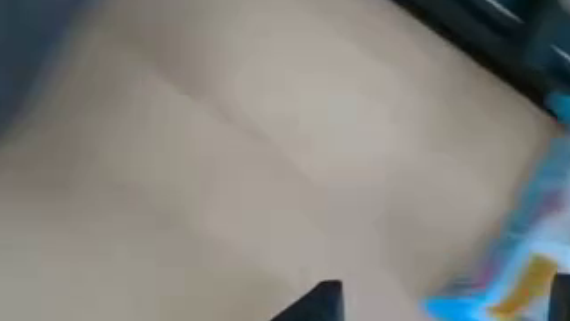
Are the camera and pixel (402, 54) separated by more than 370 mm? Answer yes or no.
no
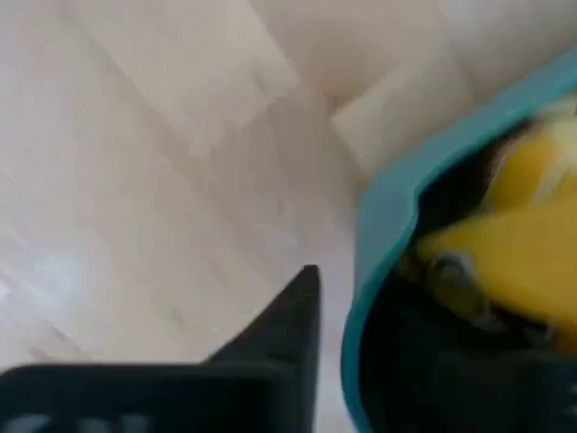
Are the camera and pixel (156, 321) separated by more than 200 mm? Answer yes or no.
no
